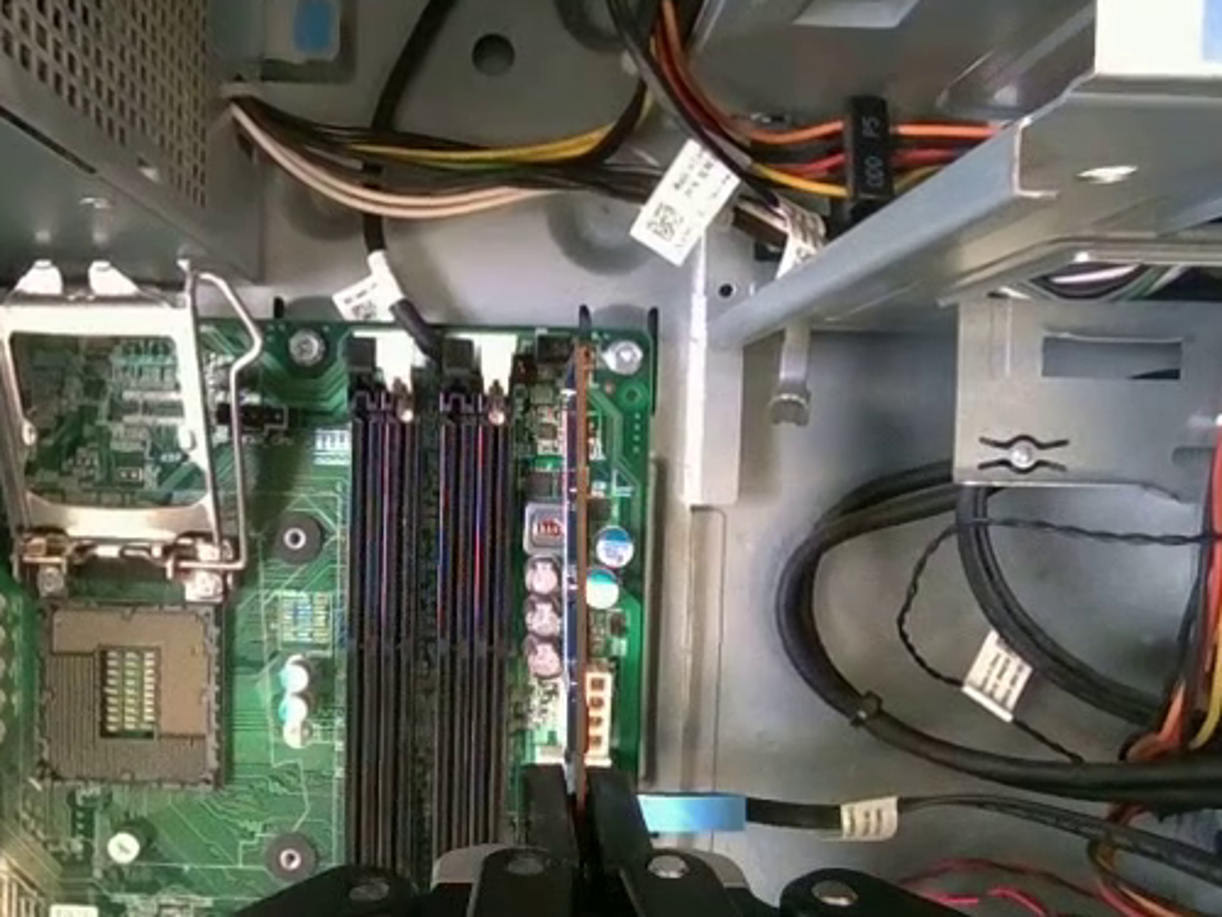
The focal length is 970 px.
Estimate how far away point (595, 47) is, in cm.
22.7
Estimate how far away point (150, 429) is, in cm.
22.1
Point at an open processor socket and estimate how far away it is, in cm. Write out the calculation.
Location: (123, 688)
Edges: (42, 696), (216, 696)
Span in the image = 216 - 42 = 174 px
True span: about 4.0 cm
Depth = focal length * true span / span in the image = 970 * 4.0 / 174 = 22.3 cm
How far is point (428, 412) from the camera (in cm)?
21.5
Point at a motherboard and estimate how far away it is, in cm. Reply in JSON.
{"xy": [292, 610], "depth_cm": 22.3}
